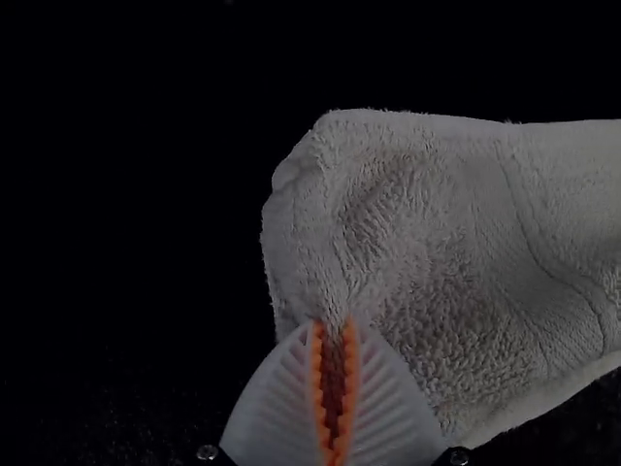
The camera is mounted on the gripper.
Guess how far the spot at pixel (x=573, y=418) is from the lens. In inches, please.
Approx. 6.6 in
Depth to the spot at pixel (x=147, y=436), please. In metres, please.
Approx. 0.153 m
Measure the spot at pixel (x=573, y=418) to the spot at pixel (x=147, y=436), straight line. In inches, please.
Approx. 5.9 in
